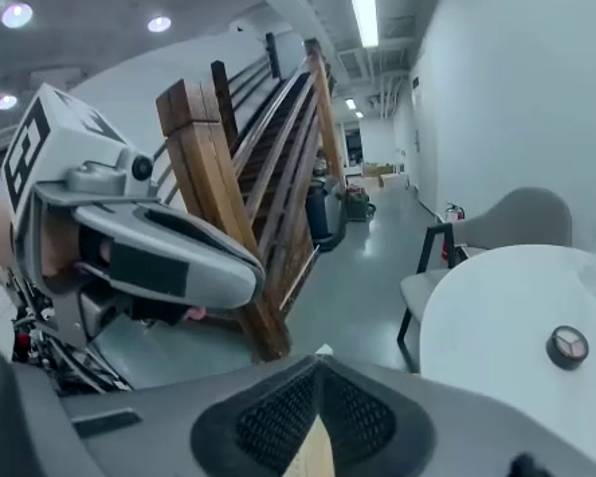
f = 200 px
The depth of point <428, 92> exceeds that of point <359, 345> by 2.7 ft.
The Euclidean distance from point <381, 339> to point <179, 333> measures 4.9 ft.
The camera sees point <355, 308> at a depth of 4.2 ft.
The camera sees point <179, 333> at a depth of 4.7 ft.
